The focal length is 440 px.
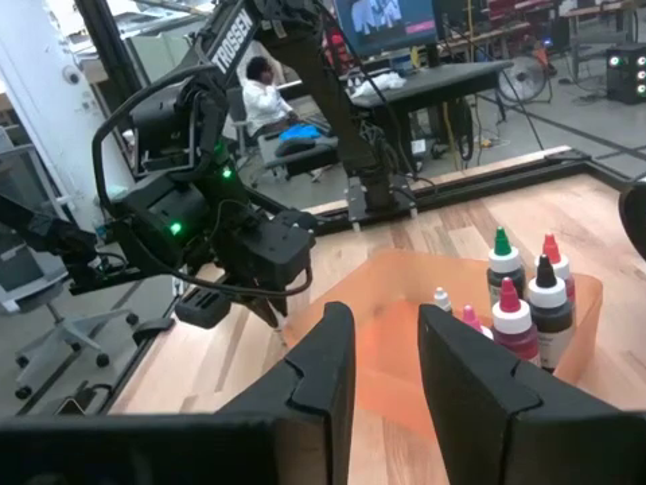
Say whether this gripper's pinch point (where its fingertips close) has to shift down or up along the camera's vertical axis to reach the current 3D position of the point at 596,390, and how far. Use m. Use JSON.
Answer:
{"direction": "down", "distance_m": 0.103}

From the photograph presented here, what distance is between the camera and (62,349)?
2.523 m

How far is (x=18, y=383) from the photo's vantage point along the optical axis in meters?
2.273

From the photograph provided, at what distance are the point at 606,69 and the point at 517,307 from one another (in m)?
4.790

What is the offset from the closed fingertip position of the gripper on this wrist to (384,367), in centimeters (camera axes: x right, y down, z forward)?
(4.8, 10.9, 33.8)

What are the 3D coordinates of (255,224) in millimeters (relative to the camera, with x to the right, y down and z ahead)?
(-67, -18, 438)

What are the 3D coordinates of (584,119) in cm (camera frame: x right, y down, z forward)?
(233.1, -109.5, 374.8)

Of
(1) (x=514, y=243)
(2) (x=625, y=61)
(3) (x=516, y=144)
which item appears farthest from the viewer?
(2) (x=625, y=61)

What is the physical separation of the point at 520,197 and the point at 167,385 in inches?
24.08

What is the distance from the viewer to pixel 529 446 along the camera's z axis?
0.053 metres

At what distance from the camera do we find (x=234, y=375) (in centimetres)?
50.8

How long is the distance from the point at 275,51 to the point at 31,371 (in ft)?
8.025

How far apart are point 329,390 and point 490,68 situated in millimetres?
1448

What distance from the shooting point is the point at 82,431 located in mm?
37

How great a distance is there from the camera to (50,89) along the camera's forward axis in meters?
3.614

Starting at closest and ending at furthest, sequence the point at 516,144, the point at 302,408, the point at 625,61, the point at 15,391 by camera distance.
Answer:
the point at 302,408 < the point at 15,391 < the point at 516,144 < the point at 625,61

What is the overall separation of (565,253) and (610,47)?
14.919ft

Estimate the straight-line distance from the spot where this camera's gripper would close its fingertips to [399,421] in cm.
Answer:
30.0

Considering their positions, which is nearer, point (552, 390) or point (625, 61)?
point (552, 390)

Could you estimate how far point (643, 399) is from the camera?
32.6 centimetres

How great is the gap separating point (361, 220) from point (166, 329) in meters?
0.370

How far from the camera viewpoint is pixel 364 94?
1275 mm

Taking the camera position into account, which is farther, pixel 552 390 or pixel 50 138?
pixel 50 138

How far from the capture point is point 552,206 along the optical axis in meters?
0.663

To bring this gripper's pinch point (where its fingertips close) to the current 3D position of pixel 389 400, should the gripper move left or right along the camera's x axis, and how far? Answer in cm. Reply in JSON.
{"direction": "right", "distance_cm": 4.0}

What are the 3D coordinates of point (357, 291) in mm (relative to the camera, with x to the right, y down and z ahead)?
(41, 57, 507)

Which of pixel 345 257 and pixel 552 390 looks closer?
pixel 552 390
